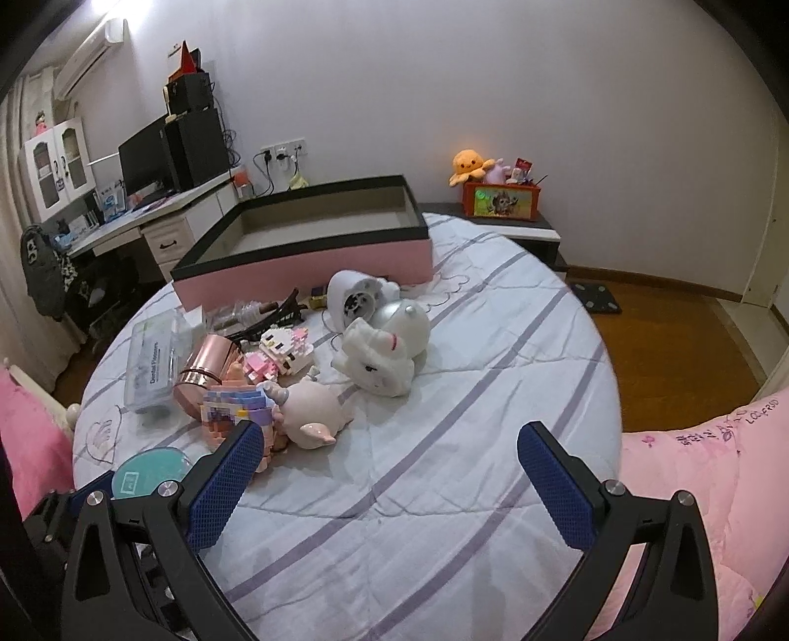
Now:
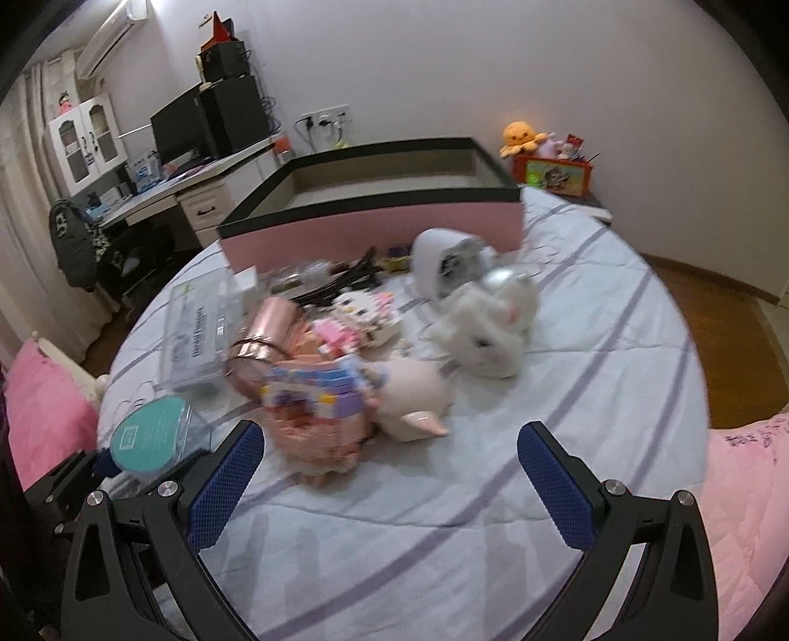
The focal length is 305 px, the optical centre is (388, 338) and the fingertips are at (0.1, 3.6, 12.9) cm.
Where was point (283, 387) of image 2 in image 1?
[213, 405]
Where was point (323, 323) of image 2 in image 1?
[252, 355]
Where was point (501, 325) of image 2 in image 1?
[384, 352]
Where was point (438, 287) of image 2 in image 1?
[345, 321]
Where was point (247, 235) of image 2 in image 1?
[196, 278]
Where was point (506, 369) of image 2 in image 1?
[394, 389]
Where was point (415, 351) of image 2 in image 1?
[323, 377]
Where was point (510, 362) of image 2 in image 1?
[395, 384]
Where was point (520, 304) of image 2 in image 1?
[406, 333]
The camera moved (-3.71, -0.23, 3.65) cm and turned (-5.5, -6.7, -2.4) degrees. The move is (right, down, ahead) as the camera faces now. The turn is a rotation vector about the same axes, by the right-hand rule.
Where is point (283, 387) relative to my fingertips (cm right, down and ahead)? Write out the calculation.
In image 1: (213, 405)
Lens distortion: too large to triangulate
Depth by eye ≈ 13.4 cm
Right of the camera ≈ -4.8 cm
Down from the camera ≈ 2.3 cm
Offset = (right, down, depth) - fingertips = (-4.8, 2.3, 13.4) - (0.1, 3.6, 12.9) = (-4.9, -1.3, 0.5) cm
Between the fingers? maybe
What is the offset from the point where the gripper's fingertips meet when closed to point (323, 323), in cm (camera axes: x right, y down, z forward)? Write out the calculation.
In image 1: (252, 355)
Lens distortion: too large to triangulate
Depth by eye ≈ 18.7 cm
Right of the camera = (x - centre x) * depth / focal length = (323 - 388) * 18.7 / 305 = -4.0 cm
Down from the camera = (y - centre y) * depth / focal length = (323 - 338) * 18.7 / 305 = -0.9 cm
Offset = (right, down, depth) - fingertips = (-4.0, -0.9, 18.7) - (0.1, 3.6, 12.9) = (-4.1, -4.5, 5.8) cm
Between the fingers? no
